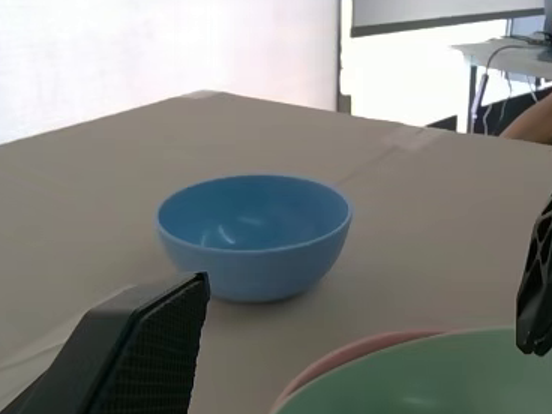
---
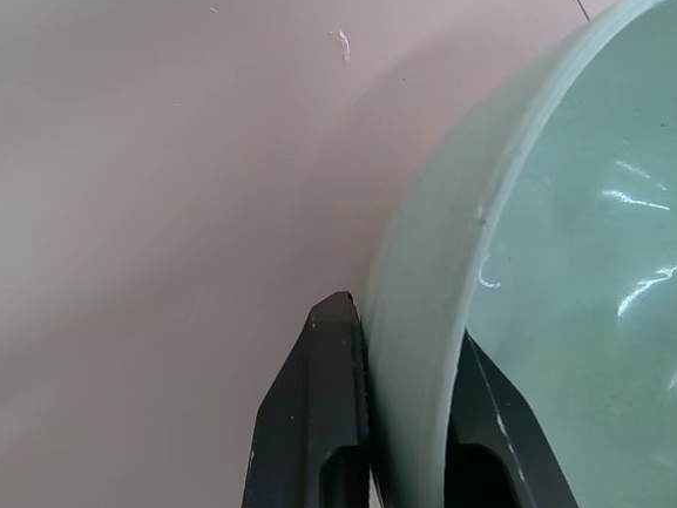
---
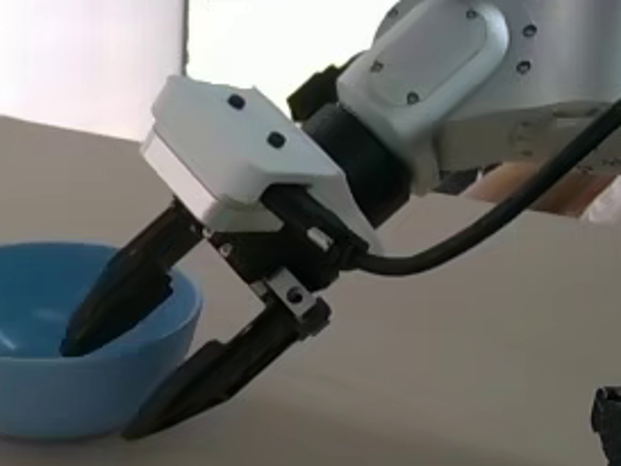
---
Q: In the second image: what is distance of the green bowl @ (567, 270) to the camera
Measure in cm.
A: The camera is 12.8 cm from the green bowl @ (567, 270).
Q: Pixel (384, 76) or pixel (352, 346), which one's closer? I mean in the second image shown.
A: Should be pixel (352, 346).
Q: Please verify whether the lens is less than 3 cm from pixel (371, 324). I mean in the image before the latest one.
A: no
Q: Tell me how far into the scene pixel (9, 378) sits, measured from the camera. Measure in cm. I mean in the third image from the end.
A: Estimated at 34.7 cm.
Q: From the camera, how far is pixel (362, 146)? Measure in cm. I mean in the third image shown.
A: Maybe 32.4 cm.
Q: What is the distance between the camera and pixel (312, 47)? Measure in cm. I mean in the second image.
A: 12.8 cm.
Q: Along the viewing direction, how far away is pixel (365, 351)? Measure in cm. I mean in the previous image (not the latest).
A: Depth: 7.4 cm.
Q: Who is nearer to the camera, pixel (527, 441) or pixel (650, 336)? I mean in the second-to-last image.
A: Pixel (527, 441) is closer.
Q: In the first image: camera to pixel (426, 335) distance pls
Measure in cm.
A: Pixel (426, 335) sits about 26.5 cm away.
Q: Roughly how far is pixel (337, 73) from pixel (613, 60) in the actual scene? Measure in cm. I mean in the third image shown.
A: Estimated: 9.6 cm.
